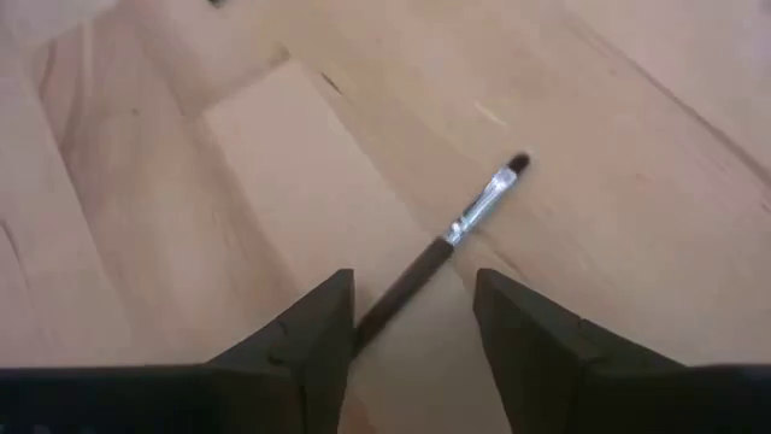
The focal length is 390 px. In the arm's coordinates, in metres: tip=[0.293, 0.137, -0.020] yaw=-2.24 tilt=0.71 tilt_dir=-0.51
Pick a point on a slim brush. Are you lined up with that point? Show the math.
Slim brush: pixel (464, 229)
Where the gripper would land, going straight down: (419, 285)
Offset right in the picture ≈ 0.013 m
Offset up in the picture ≈ 0.016 m
Picture right, in the arm's axes = (cos(yaw), sin(yaw)) = (cos(-2.24), sin(-2.24)) = (-0.620, -0.784)
Picture up, in the arm's axes = (-sin(yaw), cos(yaw)) = (0.784, -0.620)
Move = offset right × picture right + offset up × picture up = 0.013 × (-0.620, -0.784) + 0.016 × (0.784, -0.620) = (0.004, -0.020) m
Target = tip + move = (0.293, 0.137) + (0.004, -0.020) = (0.297, 0.117) m
Length of the move = √(0.004² + (-0.020)²) = 0.02040 m
Lined up (within 0.02 m)? 0.02040 ≥ 0.02, so no
